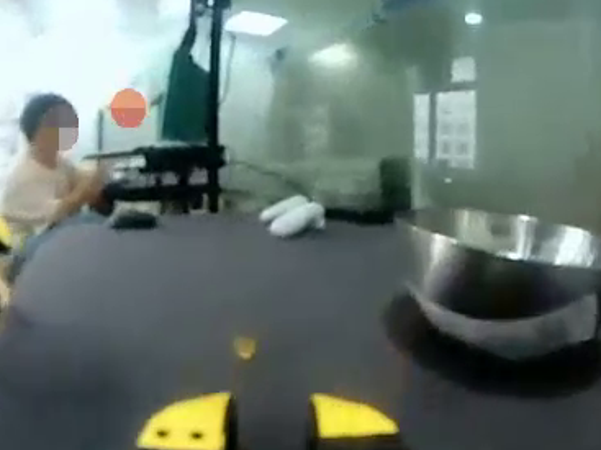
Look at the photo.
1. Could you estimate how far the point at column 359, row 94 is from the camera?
86.3 cm
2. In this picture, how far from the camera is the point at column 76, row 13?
262.6 cm
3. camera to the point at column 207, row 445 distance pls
7.1 cm
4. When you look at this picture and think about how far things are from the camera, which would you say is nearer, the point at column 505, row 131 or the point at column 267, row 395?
The point at column 267, row 395
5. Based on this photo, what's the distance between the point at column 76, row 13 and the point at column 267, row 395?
419.4 cm
